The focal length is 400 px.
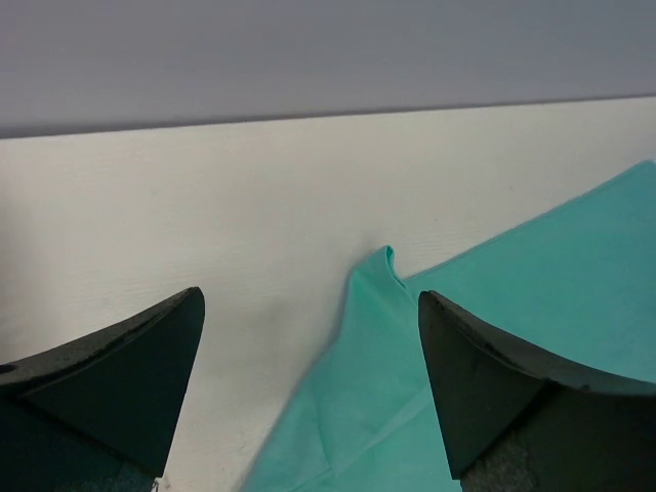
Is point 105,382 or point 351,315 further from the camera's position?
point 351,315

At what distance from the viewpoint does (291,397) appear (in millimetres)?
334

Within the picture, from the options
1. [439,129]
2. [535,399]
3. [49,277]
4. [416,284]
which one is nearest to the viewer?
[535,399]

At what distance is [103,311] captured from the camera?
30.7 centimetres

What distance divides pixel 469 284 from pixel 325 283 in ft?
0.477

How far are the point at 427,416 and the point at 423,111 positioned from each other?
295 millimetres

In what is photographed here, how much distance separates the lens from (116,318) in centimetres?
30.8

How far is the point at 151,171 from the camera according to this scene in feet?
1.082

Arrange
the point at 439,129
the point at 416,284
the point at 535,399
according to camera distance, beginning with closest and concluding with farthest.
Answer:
the point at 535,399, the point at 416,284, the point at 439,129

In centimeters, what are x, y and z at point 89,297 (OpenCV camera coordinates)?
(-18.1, 3.6, 30.6)

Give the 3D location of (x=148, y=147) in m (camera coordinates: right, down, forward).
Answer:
(-0.147, -0.086, 0.332)

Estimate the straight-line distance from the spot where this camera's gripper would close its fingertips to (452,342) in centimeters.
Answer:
5.7

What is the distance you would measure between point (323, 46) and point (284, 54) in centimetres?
2.7

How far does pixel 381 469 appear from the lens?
0.344 metres

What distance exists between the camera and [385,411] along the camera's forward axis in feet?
1.155

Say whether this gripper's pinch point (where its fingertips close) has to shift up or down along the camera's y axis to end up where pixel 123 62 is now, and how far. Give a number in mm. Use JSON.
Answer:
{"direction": "up", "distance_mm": 135}

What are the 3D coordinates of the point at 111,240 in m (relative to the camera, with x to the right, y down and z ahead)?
(-0.169, -0.008, 0.315)

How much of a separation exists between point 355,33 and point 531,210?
0.273m

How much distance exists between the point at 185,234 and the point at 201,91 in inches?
4.40

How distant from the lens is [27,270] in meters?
0.297

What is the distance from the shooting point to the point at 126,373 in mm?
92

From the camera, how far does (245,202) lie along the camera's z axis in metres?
0.346

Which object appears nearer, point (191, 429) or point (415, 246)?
point (191, 429)

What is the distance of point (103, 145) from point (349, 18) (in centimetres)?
21.6

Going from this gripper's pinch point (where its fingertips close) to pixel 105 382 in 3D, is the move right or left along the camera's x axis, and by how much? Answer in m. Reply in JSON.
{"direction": "left", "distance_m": 0.041}

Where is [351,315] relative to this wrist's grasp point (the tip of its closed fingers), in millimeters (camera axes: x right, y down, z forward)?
(27, 40, 206)

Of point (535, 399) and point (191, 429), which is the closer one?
point (535, 399)
